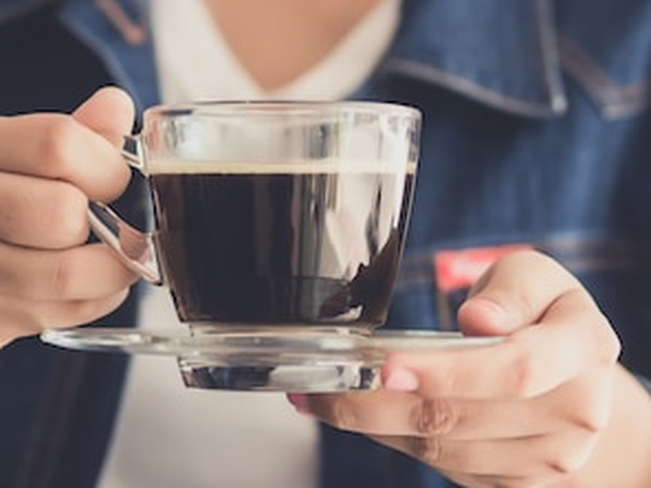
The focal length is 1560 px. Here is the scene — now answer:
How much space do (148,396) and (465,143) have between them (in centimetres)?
27

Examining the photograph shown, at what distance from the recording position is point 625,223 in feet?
3.57

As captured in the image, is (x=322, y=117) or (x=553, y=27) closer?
(x=322, y=117)

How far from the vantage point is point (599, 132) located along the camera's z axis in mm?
1075

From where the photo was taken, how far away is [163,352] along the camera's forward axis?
0.60m

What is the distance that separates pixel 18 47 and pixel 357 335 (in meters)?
0.49

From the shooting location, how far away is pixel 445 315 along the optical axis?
1.03 meters

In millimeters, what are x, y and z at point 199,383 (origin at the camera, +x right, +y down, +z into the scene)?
(-51, 56, 628)

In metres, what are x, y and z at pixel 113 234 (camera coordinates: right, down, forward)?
(-0.09, 0.00, 0.66)

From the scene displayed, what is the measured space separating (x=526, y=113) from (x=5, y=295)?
0.48m

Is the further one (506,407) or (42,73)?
(42,73)

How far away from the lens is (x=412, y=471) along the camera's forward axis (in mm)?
1028

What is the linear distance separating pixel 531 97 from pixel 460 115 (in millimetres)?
49

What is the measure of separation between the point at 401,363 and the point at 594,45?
0.58 meters

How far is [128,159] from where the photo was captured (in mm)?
671

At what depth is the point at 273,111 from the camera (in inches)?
25.4

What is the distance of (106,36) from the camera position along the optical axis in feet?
3.48

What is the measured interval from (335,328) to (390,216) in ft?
0.18

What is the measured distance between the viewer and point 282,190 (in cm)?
66

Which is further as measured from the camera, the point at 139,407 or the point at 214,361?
the point at 139,407

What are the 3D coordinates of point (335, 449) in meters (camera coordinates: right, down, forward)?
(0.01, 0.13, 1.02)
